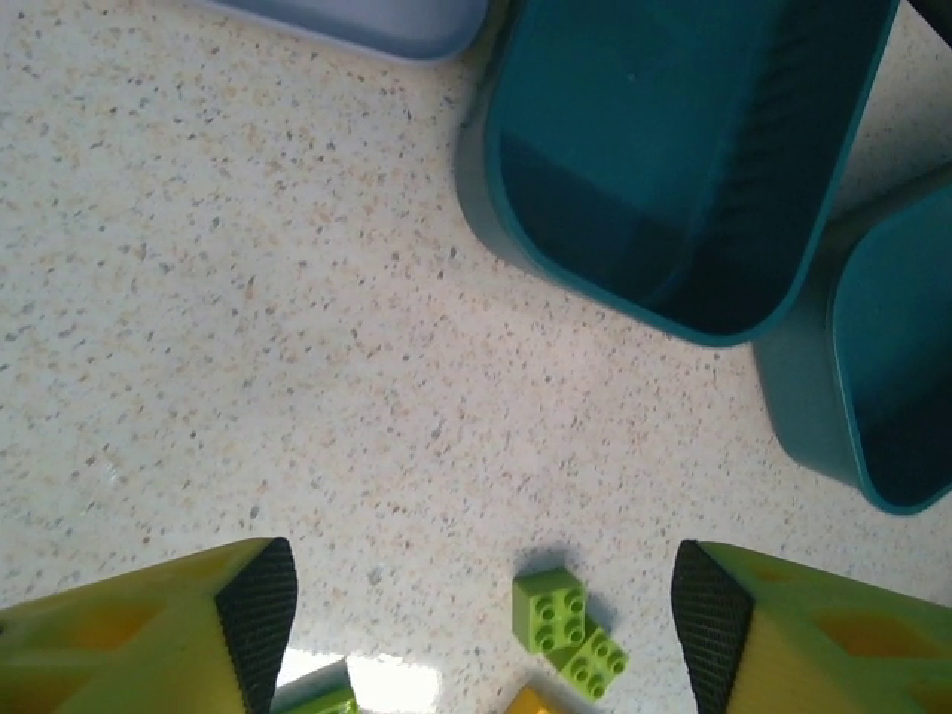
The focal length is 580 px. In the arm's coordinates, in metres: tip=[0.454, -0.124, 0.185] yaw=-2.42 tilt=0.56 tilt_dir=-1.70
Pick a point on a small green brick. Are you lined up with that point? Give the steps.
Small green brick: at (546, 598)
Going straight down, the gripper lands at: (317, 396)
Gap right in the image ≈ 0.103 m
Gap up in the image ≈ -0.105 m
Image right, in the arm's axes = (cos(yaw), sin(yaw)) = (cos(-2.42), sin(-2.42)) = (-0.751, -0.661)
Image up, in the arm's axes = (-sin(yaw), cos(yaw)) = (0.661, -0.751)
Move = gap right · image right + gap up · image up = 0.103 · (-0.751, -0.661) + (-0.105) · (0.661, -0.751) = (-0.147, 0.011) m
Goal = tip + move = (0.454, -0.124) + (-0.147, 0.011) = (0.307, -0.113) m
Distance to move = √((-0.147)² + 0.011²) = 0.147 m
Lined up (within 0.02 m)? 0.147 ≥ 0.02, so no
